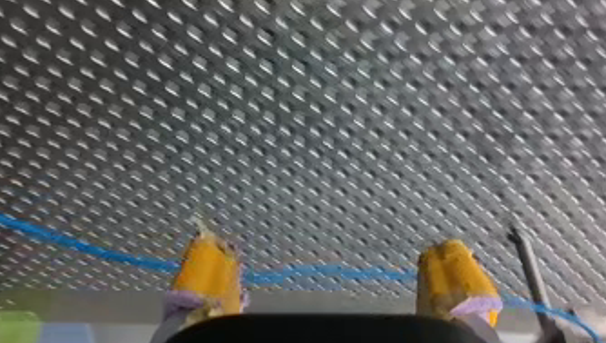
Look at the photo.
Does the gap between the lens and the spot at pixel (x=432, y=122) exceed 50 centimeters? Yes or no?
No.
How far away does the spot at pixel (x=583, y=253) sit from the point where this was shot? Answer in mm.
About 462 millimeters from the camera.
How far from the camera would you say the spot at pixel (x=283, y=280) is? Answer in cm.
About 50.2 centimeters.
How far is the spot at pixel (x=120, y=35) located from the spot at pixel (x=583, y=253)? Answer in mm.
Straight line: 402 millimeters.
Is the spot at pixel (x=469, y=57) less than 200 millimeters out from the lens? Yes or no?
No.
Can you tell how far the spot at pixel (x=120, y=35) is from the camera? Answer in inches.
About 12.7 inches.
